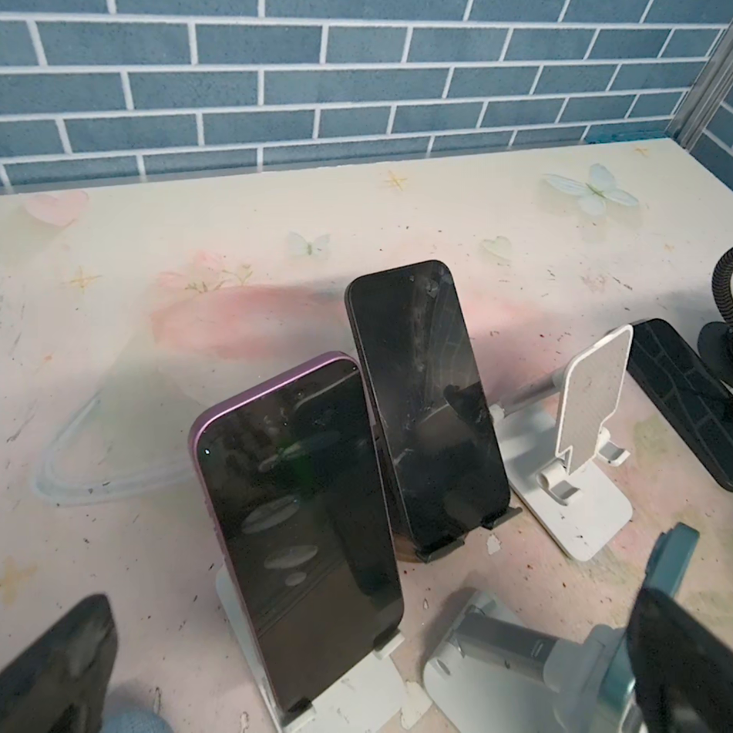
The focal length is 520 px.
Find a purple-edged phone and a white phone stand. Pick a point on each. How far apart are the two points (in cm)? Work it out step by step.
Purple-edged phone: pixel (281, 445), depth ~ 19.9 cm
White phone stand: pixel (358, 702), depth ~ 27.7 cm
Gap in the image plane ~ 14.9 cm
Depth gap = 27.7 - 19.9 = 7.8 cm
Total distance = sqrt(gap in the image plane**2 + depth gap**2) = sqrt(14.9**2 + 7.8**2) = 16.8 cm
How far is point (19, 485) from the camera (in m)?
0.324
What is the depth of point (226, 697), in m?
0.273
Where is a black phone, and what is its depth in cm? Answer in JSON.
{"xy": [420, 371], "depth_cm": 30.0}
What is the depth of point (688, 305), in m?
0.532
